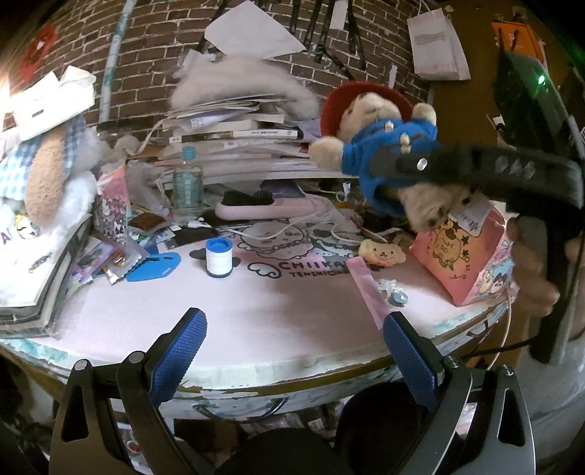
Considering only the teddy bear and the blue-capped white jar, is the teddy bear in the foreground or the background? the foreground
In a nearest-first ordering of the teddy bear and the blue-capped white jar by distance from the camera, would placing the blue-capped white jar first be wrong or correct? wrong
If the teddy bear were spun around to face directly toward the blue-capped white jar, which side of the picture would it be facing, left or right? left
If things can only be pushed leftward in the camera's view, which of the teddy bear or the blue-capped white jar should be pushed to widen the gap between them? the blue-capped white jar
